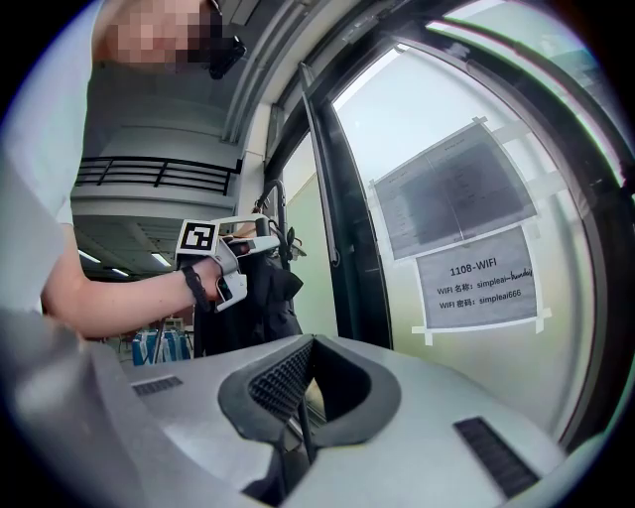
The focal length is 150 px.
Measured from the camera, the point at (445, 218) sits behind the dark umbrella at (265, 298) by 5.6 centimeters.
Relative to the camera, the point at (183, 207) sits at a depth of 158.0 centimeters.
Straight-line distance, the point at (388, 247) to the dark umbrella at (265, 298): 40.4 centimeters.
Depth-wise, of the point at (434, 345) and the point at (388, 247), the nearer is the point at (434, 345).
